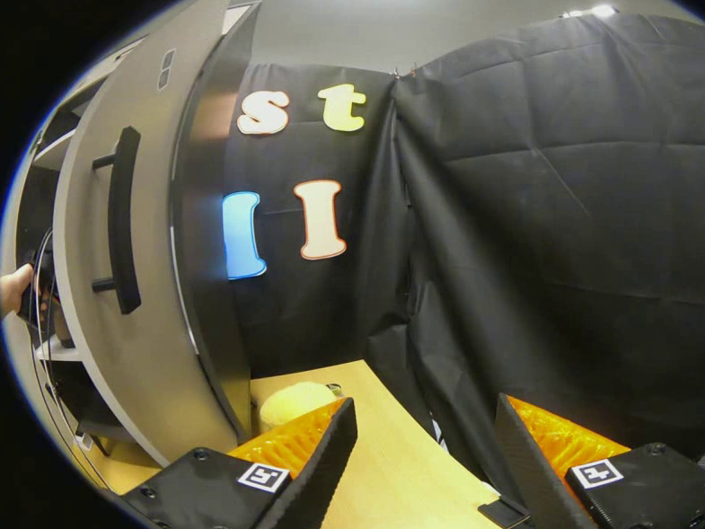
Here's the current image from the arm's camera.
In this image, the spot at (x=514, y=339) is behind the spot at (x=291, y=416) by roughly thirteen centimetres.
The distance of the spot at (x=514, y=339) from the spot at (x=592, y=332) is about twenty-two centimetres.
The range from the camera to the spot at (x=298, y=260) is ninety-six centimetres.
The spot at (x=559, y=270) is at a depth of fifty-one centimetres.
